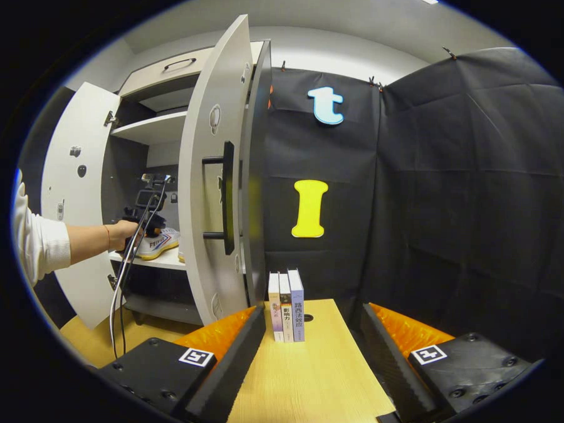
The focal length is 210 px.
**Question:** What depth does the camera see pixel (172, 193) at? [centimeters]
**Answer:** around 74.2 centimeters

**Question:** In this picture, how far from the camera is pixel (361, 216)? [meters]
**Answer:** around 1.086 meters

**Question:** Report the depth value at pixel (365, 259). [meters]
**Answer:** around 1.122 meters

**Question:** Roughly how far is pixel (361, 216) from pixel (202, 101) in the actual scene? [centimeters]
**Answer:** around 106.7 centimeters

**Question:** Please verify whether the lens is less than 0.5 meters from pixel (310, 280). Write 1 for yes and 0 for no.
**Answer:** 0

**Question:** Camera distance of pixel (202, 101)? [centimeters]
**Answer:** around 18.9 centimeters

